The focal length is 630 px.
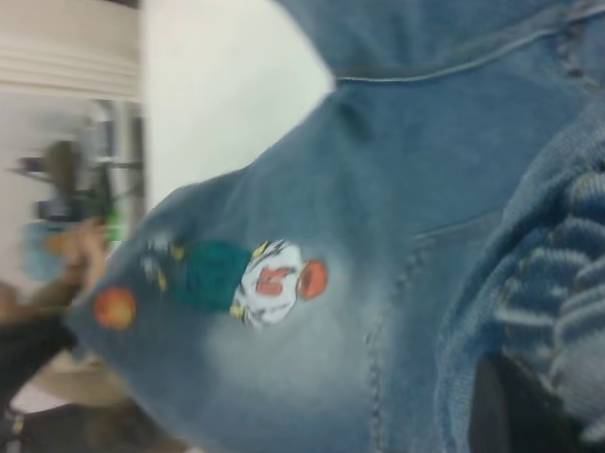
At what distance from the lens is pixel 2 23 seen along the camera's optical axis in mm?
833

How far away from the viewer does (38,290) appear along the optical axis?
82.98 inches

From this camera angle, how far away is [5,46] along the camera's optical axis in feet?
2.768

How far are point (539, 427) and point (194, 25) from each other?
68.9cm

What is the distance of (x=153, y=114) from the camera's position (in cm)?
84.9

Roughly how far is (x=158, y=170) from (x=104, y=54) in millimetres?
217

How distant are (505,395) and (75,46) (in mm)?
905

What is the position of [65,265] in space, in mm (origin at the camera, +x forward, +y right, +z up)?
(2100, -792, -129)

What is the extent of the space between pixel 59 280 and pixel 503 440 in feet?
7.294

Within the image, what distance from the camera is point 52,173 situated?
207.7 cm

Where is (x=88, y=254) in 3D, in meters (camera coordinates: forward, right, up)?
(1.767, -0.603, -0.080)

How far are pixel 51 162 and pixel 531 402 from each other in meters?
2.185

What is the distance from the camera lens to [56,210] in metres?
2.064

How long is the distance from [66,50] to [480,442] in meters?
0.897

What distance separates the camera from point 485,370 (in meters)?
0.118

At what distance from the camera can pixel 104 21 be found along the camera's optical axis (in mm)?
918

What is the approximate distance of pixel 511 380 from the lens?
0.363ft

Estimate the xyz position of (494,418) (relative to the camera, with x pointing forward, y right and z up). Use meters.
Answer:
(0.106, 0.032, -0.032)
